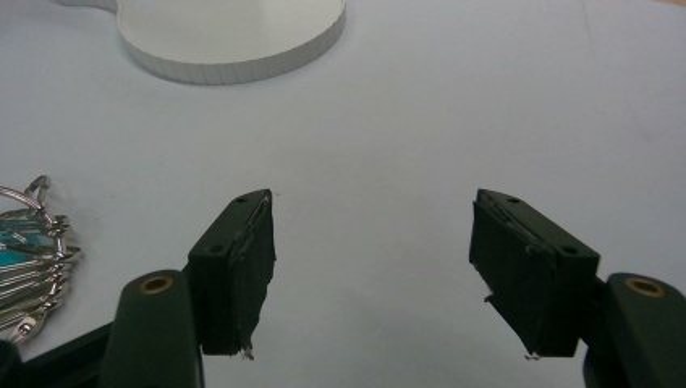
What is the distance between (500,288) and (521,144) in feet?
0.46

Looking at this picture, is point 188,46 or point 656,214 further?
point 188,46

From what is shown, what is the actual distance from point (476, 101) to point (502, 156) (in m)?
0.04

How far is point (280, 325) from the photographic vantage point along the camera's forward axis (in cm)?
14.2

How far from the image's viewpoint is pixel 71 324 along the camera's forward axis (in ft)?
0.46

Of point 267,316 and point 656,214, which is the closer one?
point 267,316

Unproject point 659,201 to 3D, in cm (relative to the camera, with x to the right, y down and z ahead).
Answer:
(16.1, 0.4, 17.7)

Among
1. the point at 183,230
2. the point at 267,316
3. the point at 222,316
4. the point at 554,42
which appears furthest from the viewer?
the point at 554,42

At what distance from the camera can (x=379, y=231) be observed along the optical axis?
167mm

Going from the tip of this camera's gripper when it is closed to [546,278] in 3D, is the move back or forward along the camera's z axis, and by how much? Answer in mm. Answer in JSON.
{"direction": "back", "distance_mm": 44}

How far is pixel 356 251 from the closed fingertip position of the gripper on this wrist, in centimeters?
5.3

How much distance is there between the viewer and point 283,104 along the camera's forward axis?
0.22 meters

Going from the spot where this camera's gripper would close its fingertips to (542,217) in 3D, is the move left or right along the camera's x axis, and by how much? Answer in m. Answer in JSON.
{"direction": "right", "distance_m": 0.037}

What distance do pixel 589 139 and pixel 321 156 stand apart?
15.5 centimetres

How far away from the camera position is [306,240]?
164 mm

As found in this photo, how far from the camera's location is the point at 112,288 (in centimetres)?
15.0

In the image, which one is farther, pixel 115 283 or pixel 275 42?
pixel 275 42

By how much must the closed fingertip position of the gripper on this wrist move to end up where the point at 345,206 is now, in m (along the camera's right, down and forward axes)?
(-0.007, 0.000, 0.062)

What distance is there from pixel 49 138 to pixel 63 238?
0.272ft

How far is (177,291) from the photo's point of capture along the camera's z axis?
0.06m

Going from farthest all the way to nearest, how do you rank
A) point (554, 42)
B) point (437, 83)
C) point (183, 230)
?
point (554, 42) > point (437, 83) > point (183, 230)

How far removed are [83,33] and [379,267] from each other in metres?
0.28

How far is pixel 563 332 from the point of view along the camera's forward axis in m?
0.07

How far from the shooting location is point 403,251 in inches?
6.33

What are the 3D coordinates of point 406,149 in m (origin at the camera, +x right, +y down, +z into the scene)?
(0.036, -0.025, 0.196)

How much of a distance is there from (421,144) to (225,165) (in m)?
0.11

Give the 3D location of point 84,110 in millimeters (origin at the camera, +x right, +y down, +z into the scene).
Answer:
(-158, -51, 214)
